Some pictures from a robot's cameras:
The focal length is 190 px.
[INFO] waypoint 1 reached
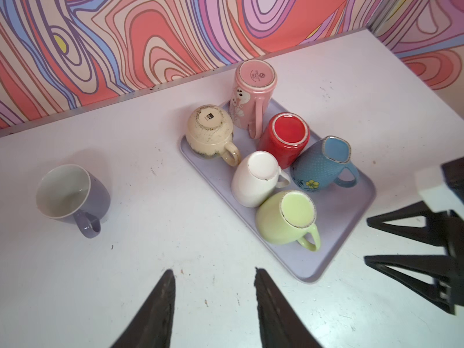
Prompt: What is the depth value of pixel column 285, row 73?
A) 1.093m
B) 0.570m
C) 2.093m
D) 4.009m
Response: B) 0.570m

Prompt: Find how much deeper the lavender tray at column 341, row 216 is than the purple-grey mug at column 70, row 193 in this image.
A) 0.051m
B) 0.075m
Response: B) 0.075m

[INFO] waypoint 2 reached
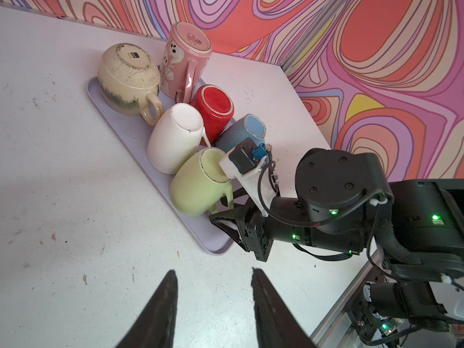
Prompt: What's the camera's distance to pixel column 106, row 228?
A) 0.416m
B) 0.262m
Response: B) 0.262m

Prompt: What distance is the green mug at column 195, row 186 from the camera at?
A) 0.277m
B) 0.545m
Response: A) 0.277m

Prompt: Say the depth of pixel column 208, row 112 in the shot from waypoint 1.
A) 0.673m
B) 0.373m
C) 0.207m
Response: B) 0.373m

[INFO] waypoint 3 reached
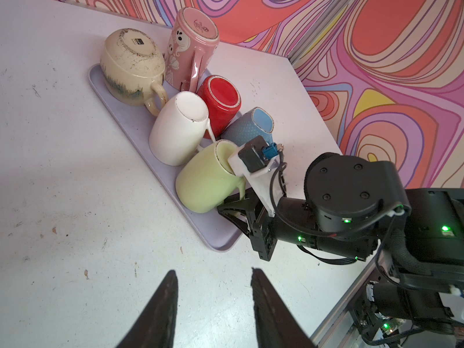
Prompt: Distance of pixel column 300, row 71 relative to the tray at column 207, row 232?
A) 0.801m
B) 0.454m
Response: A) 0.801m

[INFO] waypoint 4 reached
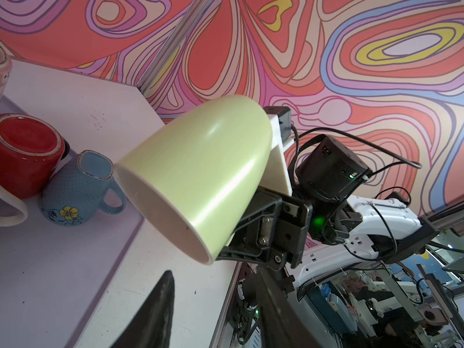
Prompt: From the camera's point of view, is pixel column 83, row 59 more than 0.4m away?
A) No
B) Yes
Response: B) Yes

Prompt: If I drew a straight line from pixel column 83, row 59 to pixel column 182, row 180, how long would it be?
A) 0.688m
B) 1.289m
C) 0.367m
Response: A) 0.688m

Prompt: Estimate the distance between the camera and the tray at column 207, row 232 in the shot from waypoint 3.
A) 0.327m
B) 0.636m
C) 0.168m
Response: A) 0.327m

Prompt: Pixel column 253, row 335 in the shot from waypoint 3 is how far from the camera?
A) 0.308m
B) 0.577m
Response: A) 0.308m

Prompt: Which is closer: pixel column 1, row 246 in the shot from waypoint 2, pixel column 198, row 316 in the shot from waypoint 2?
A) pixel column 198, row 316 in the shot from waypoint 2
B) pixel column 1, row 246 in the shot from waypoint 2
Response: B) pixel column 1, row 246 in the shot from waypoint 2

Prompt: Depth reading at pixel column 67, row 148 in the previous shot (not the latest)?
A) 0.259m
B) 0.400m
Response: A) 0.259m

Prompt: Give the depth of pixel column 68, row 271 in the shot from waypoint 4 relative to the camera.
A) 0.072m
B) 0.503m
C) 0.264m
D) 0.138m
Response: C) 0.264m

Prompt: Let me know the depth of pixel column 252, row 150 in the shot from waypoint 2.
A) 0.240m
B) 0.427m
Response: A) 0.240m

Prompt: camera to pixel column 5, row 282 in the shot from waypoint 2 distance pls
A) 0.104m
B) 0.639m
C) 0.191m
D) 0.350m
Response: C) 0.191m

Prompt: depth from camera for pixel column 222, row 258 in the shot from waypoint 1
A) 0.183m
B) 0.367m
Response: B) 0.367m

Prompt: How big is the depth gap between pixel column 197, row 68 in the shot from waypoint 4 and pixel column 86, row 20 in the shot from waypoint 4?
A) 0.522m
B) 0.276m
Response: B) 0.276m

